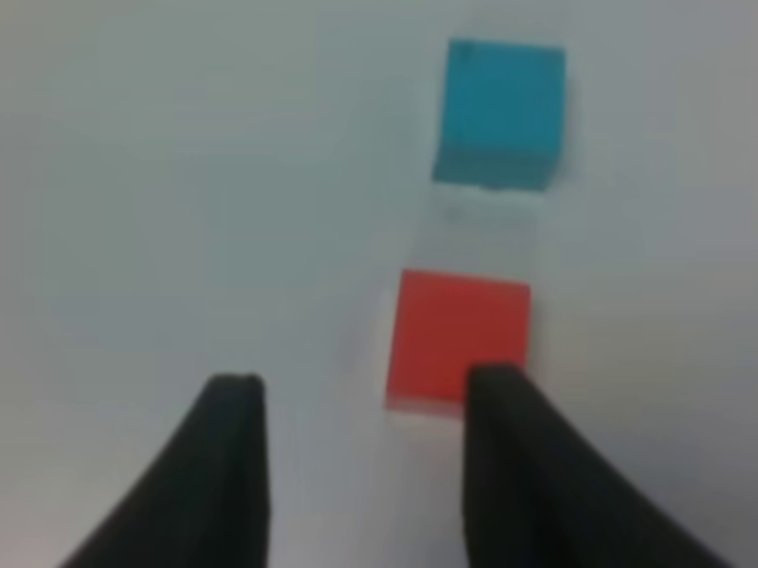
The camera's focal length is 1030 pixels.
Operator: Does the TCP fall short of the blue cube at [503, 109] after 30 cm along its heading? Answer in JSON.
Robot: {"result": false}
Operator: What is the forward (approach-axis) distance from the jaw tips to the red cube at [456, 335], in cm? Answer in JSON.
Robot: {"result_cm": 16.3}
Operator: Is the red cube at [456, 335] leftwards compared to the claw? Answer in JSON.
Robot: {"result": false}
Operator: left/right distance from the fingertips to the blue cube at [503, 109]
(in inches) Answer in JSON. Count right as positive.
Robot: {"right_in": 2.5}
